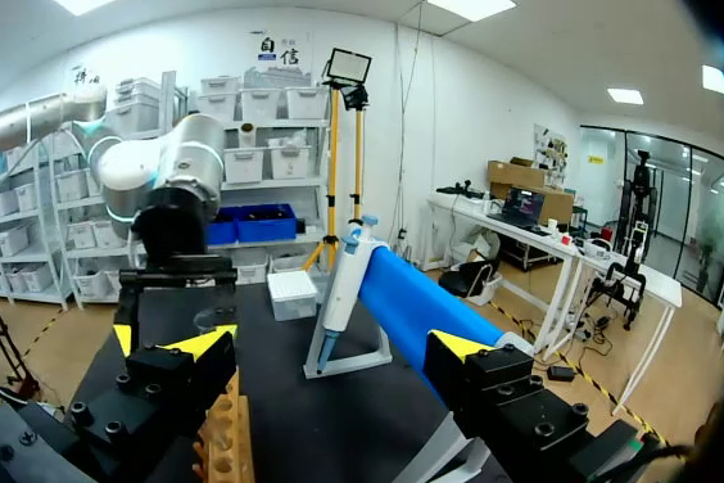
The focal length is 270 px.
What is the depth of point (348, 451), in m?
0.289
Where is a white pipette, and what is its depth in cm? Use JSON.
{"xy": [345, 283], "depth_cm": 30.3}
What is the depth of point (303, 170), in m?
1.842
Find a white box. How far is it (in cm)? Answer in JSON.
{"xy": [294, 294], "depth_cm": 60.3}
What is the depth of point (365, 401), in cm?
38.1
